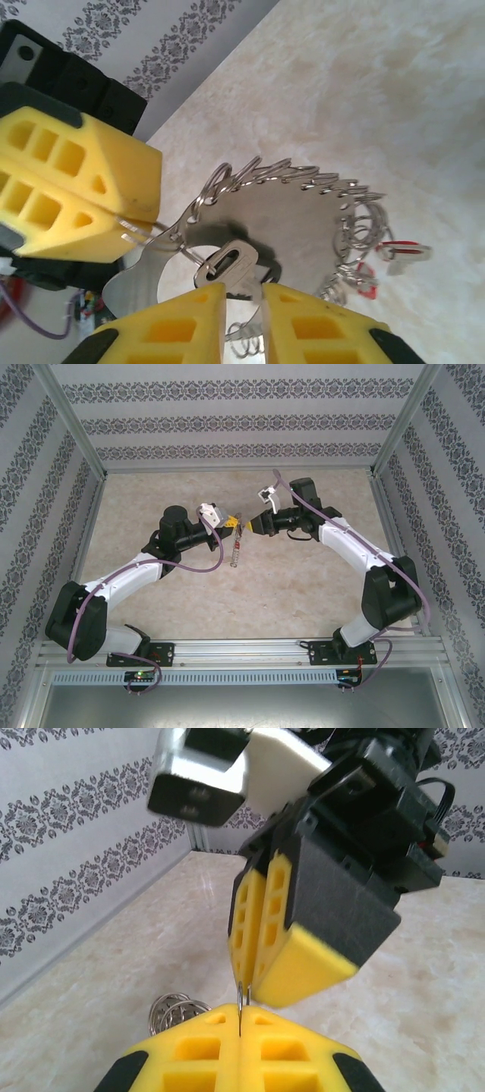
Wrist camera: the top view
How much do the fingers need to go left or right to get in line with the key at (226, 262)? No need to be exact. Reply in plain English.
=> Estimate: 7 mm to the left.
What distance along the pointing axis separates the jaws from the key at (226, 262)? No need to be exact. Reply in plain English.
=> 28 mm more.
